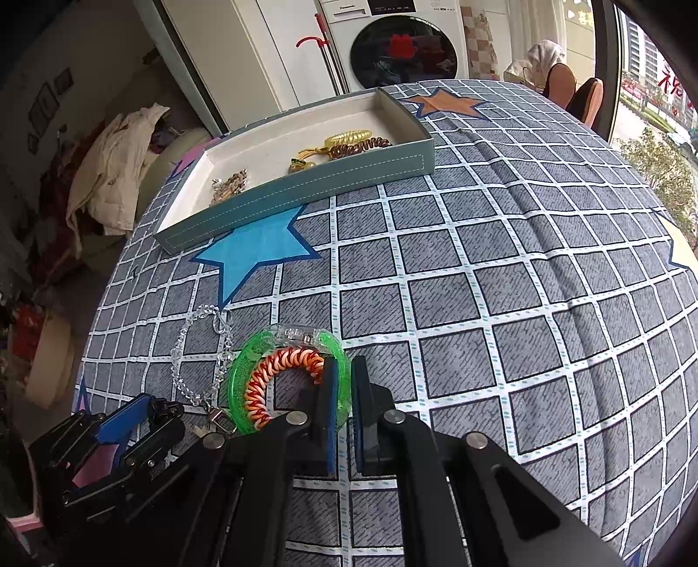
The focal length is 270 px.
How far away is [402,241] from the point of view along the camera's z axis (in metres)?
0.181

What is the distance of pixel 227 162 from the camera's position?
350 mm

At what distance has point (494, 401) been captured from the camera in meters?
0.113

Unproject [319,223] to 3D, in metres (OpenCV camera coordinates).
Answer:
(-0.017, -0.060, 0.211)

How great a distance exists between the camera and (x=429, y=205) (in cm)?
19.3

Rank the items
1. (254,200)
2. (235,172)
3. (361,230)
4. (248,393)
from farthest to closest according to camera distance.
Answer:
(235,172) > (254,200) > (361,230) > (248,393)

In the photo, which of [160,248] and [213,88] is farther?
[213,88]

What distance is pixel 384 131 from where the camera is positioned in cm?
27.5

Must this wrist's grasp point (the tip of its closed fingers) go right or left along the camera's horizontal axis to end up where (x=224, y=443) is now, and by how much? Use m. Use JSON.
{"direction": "left", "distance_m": 0.036}

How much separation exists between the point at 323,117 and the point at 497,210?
0.292 meters

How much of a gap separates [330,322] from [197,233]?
178mm

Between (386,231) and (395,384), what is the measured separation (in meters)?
0.110

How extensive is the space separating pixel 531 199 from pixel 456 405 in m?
0.173

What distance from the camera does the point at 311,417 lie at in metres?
0.081

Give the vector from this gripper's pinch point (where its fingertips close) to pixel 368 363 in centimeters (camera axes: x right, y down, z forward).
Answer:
(1.3, -0.2, 1.2)

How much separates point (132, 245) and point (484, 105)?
0.581 meters

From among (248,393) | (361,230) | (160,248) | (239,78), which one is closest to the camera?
(248,393)

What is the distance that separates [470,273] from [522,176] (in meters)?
0.128

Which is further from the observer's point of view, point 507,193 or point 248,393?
point 507,193

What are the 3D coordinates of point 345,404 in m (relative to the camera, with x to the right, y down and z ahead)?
(0.002, 0.054, 0.128)

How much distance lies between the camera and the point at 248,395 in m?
0.133

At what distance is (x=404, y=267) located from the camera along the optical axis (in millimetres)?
169

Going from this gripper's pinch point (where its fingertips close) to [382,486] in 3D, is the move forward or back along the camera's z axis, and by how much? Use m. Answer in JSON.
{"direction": "back", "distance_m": 0.023}

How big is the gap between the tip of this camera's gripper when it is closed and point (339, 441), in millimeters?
38

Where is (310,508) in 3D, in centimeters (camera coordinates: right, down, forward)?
(-1.6, 10.9, 10.7)

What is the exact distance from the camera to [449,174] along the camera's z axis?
207mm

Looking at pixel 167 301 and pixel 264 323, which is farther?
pixel 167 301
